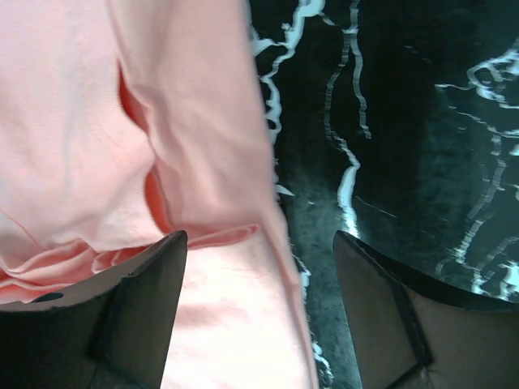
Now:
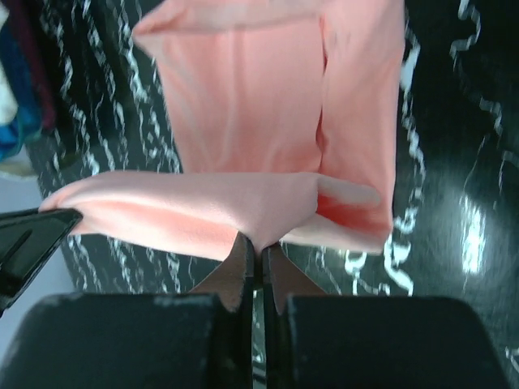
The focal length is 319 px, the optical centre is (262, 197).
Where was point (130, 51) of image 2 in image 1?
out of view
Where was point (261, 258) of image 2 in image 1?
on the gripper
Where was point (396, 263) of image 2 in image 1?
out of view
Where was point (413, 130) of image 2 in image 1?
[315, 341]
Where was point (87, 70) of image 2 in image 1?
out of view
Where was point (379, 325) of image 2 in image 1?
on the gripper
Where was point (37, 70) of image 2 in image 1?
out of view
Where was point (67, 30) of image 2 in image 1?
out of view
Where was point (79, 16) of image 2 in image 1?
out of view
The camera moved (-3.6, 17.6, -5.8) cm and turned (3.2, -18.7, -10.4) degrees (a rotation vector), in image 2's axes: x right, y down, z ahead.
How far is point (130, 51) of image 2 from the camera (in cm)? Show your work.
In image 1: out of view, so can't triangulate
Depth by eye ≈ 39.2 cm
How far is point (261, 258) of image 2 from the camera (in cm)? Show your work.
In image 1: it moves with the camera, so can't triangulate
Depth by eye ≈ 11.2 cm
